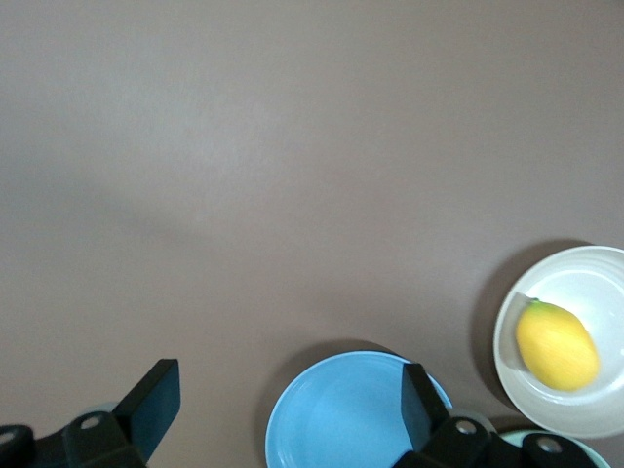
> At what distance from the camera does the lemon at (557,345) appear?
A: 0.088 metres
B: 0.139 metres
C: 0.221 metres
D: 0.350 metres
D
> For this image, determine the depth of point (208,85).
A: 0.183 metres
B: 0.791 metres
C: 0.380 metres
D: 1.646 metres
C
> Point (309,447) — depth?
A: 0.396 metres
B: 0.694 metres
A
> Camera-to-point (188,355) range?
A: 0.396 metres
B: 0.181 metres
A
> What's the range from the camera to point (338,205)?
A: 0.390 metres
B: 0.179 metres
A
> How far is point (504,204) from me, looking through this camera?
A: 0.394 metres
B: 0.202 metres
A
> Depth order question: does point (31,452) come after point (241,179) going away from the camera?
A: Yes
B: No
B
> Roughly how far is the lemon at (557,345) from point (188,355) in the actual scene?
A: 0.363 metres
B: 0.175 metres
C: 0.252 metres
A
